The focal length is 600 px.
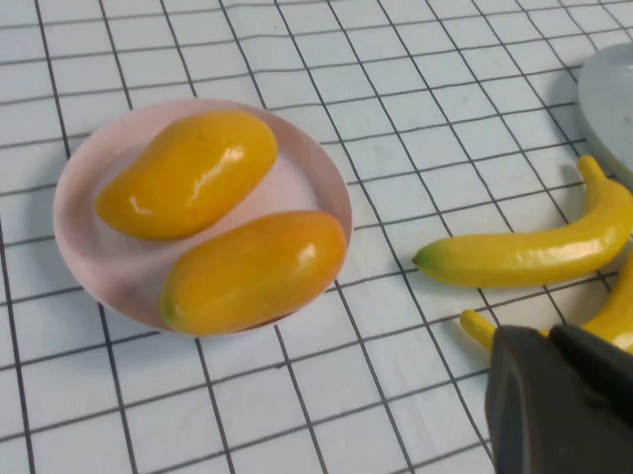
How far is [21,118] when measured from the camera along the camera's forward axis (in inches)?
16.22

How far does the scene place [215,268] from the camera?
1.027ft

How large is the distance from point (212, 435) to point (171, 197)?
13.4cm

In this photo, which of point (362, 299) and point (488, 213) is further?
point (488, 213)

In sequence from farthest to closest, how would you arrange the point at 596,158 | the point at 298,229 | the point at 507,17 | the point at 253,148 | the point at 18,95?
the point at 507,17
the point at 596,158
the point at 18,95
the point at 253,148
the point at 298,229

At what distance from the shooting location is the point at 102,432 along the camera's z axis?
1.043ft

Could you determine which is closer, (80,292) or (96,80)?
(80,292)

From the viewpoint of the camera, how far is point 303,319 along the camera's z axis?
1.211 feet

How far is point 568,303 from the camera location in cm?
40.5

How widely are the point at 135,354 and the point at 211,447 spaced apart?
0.225ft

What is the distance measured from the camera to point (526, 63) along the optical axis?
52.7cm

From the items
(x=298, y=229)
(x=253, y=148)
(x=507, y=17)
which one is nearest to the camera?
(x=298, y=229)

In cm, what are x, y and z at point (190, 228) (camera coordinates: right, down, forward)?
(-7.1, -1.0, 34.8)

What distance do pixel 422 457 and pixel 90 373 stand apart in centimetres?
19.1

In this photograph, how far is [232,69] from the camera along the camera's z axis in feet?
1.537

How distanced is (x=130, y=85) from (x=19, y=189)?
0.375 feet

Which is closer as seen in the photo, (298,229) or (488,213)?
(298,229)

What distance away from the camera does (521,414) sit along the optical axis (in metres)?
0.079

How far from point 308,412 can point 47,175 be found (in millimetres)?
227

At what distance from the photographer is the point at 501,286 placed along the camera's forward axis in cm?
38.8

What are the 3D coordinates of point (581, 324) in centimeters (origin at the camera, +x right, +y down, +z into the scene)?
(17.7, 5.3, 39.9)

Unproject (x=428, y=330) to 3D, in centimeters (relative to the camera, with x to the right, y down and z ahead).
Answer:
(7.3, 5.4, 37.8)

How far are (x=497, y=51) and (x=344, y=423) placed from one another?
0.361m
